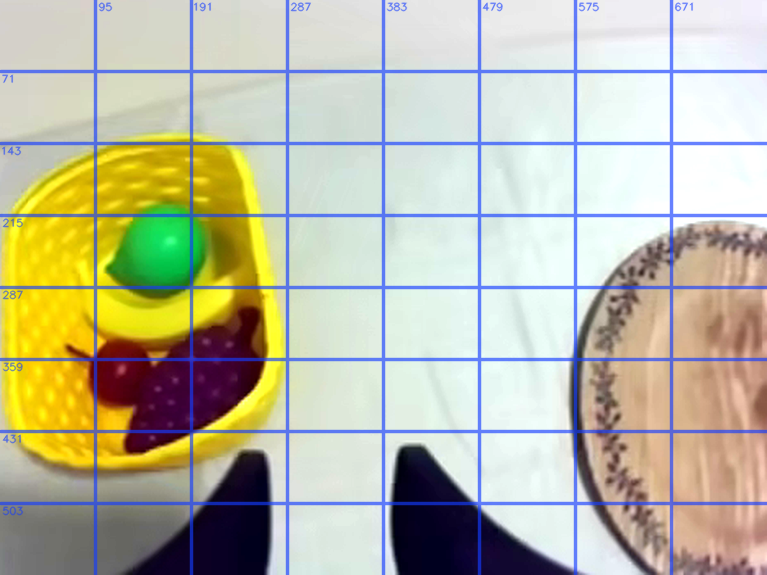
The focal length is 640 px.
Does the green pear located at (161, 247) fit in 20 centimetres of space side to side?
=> yep
